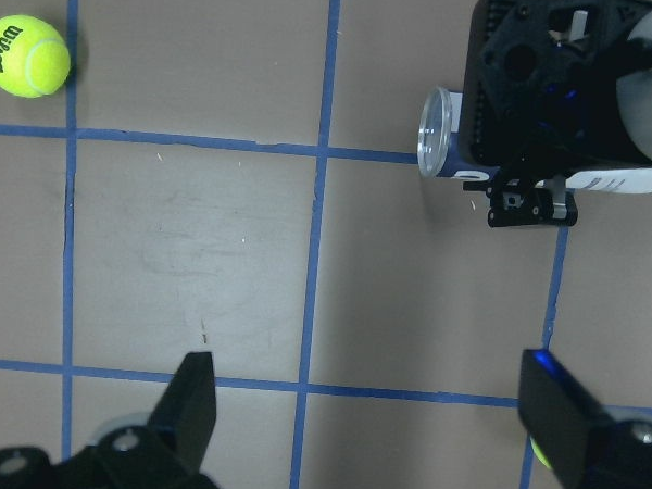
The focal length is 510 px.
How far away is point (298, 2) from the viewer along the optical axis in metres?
0.462

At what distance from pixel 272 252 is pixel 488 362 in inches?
9.61

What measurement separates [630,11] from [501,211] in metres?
0.148

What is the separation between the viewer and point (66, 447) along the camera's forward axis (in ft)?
1.742

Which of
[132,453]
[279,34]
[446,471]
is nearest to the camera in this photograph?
[132,453]

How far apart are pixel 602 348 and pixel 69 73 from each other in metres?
0.583

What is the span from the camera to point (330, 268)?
0.500 m

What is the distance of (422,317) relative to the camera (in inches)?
19.97

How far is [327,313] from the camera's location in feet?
1.663

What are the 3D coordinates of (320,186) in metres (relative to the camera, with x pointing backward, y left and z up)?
(-0.488, 0.006, 0.056)

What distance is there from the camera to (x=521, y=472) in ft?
1.746

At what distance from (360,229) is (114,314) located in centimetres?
25.8

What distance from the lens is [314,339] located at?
0.511 metres

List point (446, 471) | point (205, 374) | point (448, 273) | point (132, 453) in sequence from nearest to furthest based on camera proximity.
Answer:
point (132, 453), point (205, 374), point (448, 273), point (446, 471)

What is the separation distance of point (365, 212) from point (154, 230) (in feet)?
0.675

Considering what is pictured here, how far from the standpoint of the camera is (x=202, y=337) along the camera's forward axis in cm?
51.2

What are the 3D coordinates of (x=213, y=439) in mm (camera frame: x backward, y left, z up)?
(-529, 116, -202)

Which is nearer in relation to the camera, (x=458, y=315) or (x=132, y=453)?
(x=132, y=453)

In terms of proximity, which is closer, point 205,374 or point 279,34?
point 205,374

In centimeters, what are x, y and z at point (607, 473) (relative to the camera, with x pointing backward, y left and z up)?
(-8.6, -4.8, -3.9)

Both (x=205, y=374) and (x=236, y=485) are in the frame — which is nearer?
(x=205, y=374)

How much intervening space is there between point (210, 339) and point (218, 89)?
0.244m

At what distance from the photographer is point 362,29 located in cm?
46.5
